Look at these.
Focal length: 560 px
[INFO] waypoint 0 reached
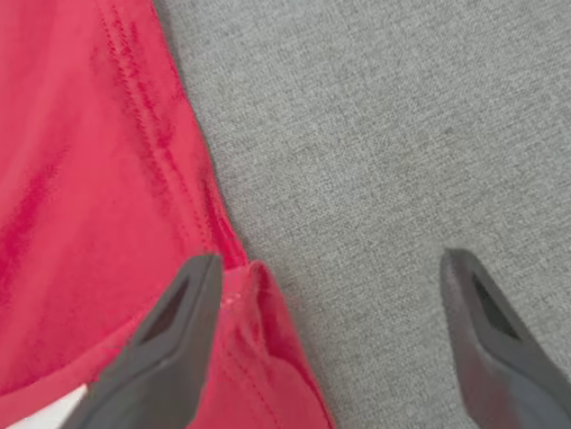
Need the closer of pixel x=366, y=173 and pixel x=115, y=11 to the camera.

Pixel x=366, y=173

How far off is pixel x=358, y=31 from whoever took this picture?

About 18.0 cm

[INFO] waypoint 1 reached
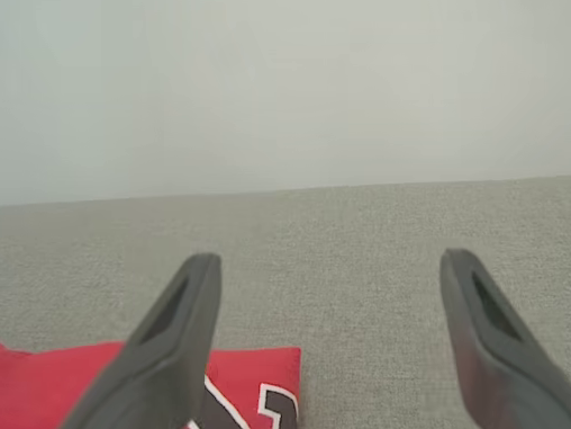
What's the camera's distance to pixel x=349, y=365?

About 26.5 cm

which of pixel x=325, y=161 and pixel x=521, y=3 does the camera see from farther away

Pixel x=325, y=161

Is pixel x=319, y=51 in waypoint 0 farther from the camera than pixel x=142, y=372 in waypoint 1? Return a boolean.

True

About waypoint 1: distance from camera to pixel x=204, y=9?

About 59.3 cm

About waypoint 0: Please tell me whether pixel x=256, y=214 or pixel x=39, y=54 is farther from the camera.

Pixel x=39, y=54

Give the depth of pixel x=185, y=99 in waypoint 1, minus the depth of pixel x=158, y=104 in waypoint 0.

45.4 cm

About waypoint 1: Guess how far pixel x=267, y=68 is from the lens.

About 61.0 cm

